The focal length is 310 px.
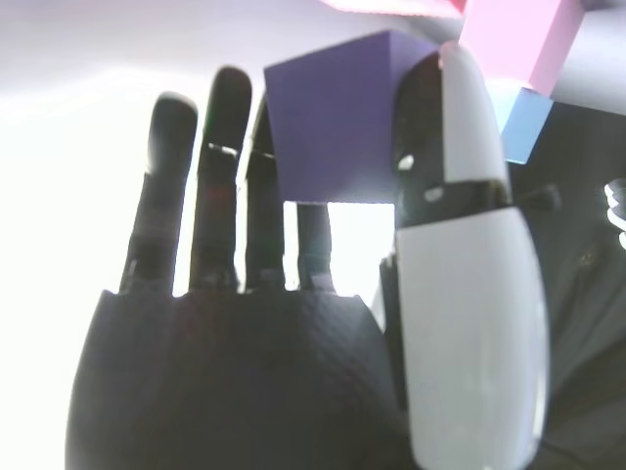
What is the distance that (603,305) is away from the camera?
66.2 cm

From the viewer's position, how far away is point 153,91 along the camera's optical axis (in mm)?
203

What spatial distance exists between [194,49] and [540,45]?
24.4cm

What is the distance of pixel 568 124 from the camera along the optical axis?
22.04 inches

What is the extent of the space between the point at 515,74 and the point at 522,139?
0.058 meters

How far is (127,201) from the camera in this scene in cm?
22.2

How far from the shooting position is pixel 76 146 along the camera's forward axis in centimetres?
18.9

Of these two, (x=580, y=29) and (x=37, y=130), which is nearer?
(x=37, y=130)

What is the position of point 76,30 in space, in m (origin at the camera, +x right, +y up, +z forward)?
(-0.134, 0.124, 0.164)

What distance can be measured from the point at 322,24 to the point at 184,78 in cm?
13.3

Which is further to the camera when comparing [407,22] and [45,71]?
[407,22]

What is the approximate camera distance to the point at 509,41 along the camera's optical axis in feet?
0.726

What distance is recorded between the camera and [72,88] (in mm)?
175

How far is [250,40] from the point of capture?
22.9 centimetres

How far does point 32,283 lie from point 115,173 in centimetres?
9.5

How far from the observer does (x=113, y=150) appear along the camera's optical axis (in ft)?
0.667

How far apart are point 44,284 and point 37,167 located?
3.23 inches

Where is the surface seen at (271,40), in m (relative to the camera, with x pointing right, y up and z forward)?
(-0.034, 0.167, 0.240)

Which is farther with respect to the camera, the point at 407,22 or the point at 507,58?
the point at 407,22

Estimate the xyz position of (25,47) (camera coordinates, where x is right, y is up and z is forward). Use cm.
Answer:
(-15.5, 11.0, 15.4)
